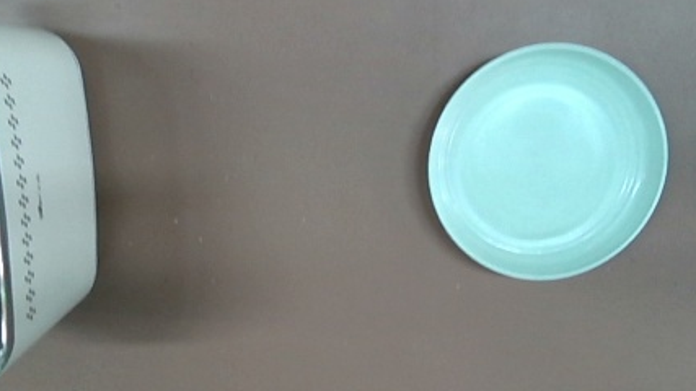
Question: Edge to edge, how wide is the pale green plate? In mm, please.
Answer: 201

